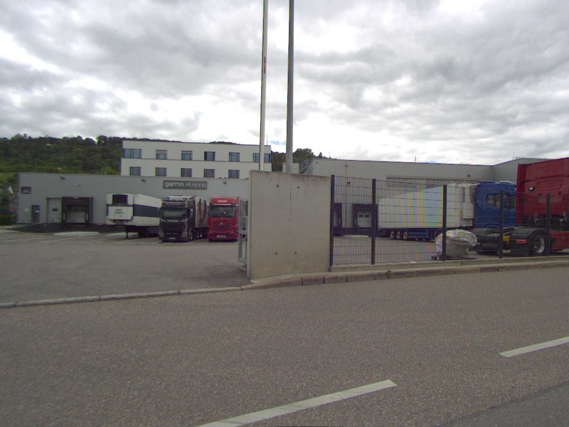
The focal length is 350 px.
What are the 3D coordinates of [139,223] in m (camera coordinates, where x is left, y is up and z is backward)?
(14.91, -0.99, -37.29)

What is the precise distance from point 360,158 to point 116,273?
43.7 meters

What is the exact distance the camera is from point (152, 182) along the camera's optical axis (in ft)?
154

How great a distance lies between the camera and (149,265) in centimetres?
869

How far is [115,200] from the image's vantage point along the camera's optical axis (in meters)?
32.6

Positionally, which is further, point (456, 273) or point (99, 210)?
point (99, 210)

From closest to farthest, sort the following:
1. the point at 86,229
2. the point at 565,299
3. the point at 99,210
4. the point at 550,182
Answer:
1. the point at 565,299
2. the point at 550,182
3. the point at 86,229
4. the point at 99,210

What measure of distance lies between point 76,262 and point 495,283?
32.8 ft

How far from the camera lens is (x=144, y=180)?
47.0 m

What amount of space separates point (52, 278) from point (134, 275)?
1406 millimetres

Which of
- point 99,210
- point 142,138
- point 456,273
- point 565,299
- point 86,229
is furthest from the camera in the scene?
point 142,138

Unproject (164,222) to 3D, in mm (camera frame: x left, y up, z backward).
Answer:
(9951, -712, -30007)

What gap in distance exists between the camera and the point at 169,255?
1104 cm

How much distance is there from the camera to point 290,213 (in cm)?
775

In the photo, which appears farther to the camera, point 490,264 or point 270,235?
point 490,264

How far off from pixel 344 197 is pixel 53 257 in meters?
40.6

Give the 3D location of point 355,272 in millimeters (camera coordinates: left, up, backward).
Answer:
(-1614, -1281, -7839)

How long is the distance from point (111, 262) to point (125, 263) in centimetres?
41

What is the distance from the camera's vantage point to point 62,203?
45967 mm

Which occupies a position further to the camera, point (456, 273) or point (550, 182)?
point (550, 182)

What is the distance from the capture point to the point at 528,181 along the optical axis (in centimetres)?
1500

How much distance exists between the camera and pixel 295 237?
25.7 ft

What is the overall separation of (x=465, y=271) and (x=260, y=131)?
248 inches
